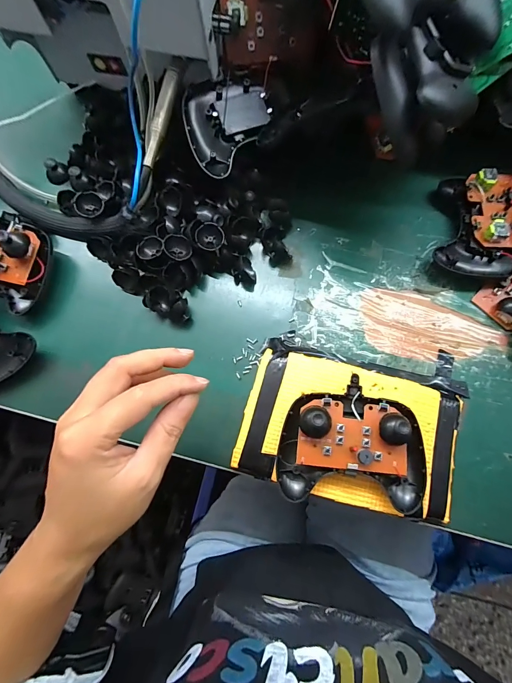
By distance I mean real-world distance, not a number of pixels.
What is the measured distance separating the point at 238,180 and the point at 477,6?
23.0 centimetres

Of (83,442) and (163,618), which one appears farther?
(163,618)

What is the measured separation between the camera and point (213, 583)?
13.30 inches

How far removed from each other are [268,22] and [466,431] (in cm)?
44.4

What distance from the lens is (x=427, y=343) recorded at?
32.9 centimetres

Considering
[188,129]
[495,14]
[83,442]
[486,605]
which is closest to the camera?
[83,442]

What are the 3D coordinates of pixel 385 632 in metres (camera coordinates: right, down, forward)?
(0.087, 0.194, 0.207)

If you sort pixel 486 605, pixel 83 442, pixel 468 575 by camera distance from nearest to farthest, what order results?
pixel 83 442 → pixel 468 575 → pixel 486 605

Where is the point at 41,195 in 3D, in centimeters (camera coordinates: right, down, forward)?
(-24.7, -16.8, 41.5)

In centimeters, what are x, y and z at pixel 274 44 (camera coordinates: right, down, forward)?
(2.1, -29.8, 34.5)

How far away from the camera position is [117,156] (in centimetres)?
40.1

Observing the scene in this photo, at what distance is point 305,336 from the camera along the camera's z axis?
336mm

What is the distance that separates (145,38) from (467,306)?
1.241ft

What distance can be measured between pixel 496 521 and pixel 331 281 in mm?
275

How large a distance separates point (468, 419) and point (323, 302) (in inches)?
7.23

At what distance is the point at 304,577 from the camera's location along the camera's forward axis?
334 mm

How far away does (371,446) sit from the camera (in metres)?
0.269

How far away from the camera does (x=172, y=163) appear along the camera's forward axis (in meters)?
0.366

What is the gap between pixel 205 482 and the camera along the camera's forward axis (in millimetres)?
626

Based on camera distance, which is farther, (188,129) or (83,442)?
(188,129)

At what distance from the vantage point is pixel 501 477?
0.950ft

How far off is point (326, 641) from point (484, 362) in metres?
0.280

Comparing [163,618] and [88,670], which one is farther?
[163,618]
